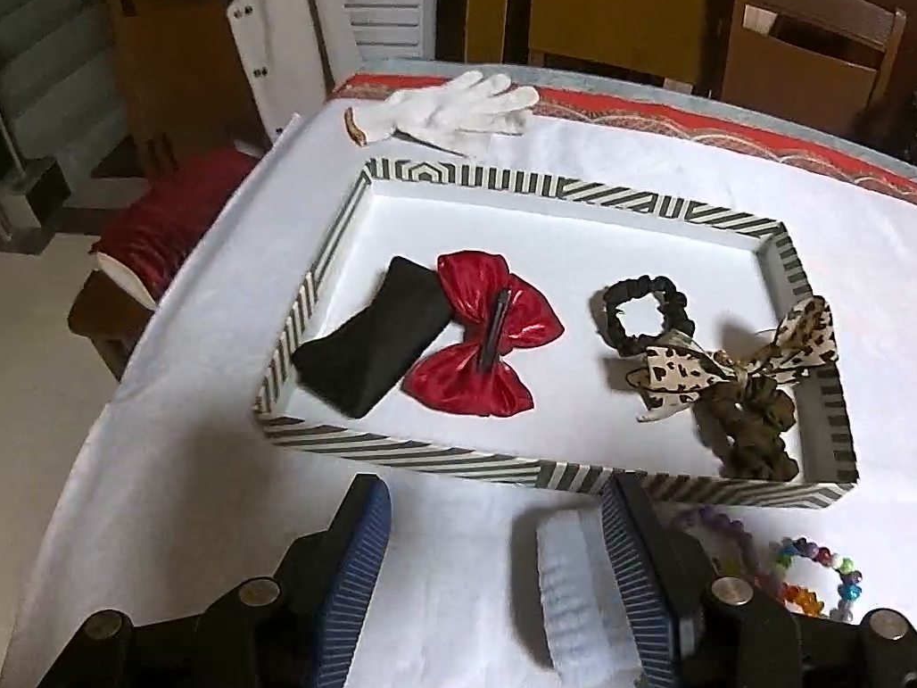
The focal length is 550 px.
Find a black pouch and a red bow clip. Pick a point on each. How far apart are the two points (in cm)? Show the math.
Black pouch: pixel (374, 341), depth ≈ 29.7 cm
Red bow clip: pixel (485, 341), depth ≈ 31.1 cm
Gap across the image ≈ 6.1 cm
Depth gap = 31.1 - 29.7 = 1.4 cm
Straight-line distance = √(gap across the image² + depth gap²) = √(6.1² + 1.4²) = 6.3 cm
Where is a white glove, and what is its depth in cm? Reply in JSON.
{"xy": [454, 113], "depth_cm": 49.8}
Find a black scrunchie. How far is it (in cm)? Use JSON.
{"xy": [646, 310], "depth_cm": 36.5}
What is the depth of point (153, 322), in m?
0.345
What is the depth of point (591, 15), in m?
0.887
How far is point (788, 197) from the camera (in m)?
0.482
